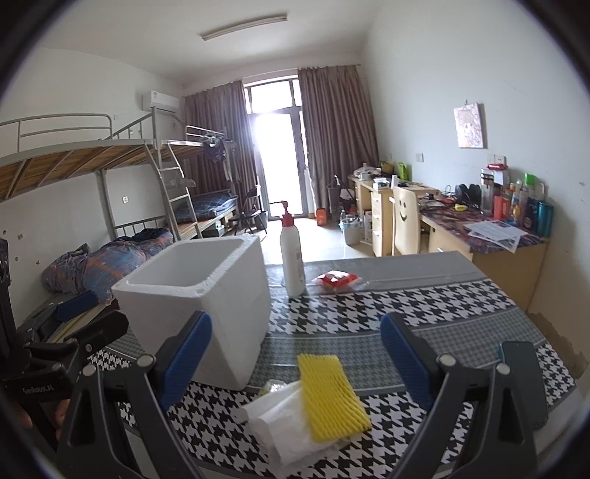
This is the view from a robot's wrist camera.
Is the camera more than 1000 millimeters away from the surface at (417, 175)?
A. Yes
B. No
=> A
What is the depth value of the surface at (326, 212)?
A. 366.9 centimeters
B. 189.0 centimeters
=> A
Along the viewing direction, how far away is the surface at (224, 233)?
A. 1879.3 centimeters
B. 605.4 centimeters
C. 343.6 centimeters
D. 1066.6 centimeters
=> C
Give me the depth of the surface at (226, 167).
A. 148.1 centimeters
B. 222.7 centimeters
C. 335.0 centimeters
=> C
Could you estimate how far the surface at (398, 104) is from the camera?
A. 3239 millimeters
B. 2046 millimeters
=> B
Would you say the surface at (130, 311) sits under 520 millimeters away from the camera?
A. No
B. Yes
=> B
